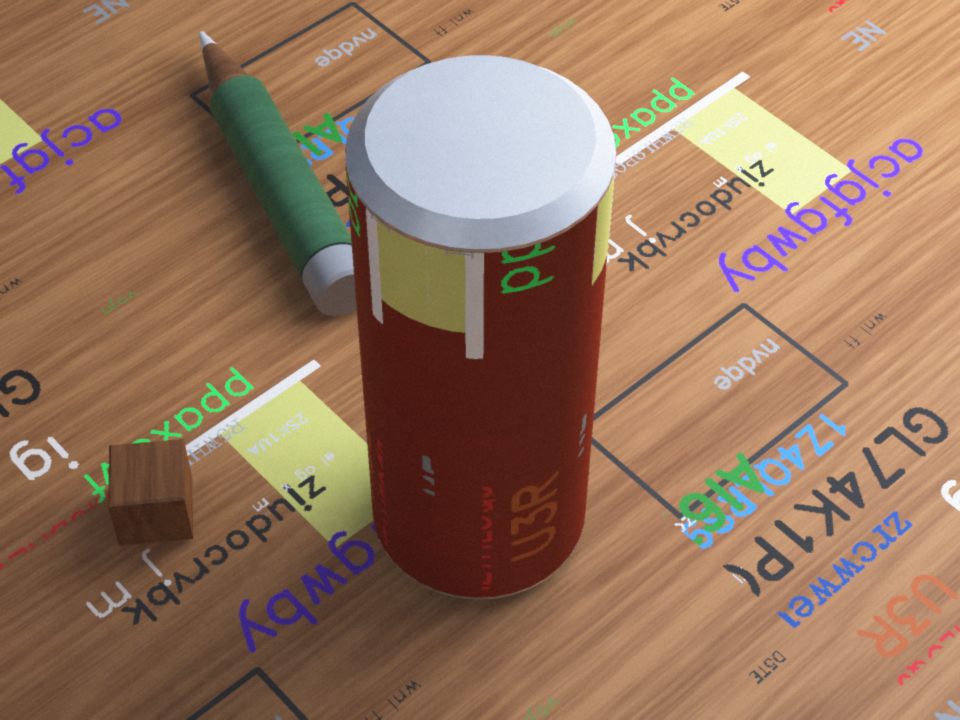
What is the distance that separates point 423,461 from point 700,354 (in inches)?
4.70

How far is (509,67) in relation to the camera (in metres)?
0.366

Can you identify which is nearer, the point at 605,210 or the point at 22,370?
the point at 605,210

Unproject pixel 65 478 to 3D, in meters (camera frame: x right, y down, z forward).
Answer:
(-0.106, 0.030, 0.466)

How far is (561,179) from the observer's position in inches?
13.63

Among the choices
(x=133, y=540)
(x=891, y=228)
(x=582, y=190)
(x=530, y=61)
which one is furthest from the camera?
(x=530, y=61)

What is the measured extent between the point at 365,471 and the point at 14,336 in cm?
10.7

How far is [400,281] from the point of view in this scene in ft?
1.166

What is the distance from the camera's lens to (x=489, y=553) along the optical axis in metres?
0.423

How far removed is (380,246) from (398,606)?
0.122 m

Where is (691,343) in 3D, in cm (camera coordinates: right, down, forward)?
(5.7, -0.4, 49.4)

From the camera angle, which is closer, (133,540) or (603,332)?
(133,540)

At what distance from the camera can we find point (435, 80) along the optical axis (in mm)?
363

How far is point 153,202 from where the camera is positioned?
52.6 centimetres

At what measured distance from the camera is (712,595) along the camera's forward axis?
44.5 centimetres

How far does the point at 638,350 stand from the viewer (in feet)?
1.615

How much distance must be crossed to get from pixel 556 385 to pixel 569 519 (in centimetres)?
5.9
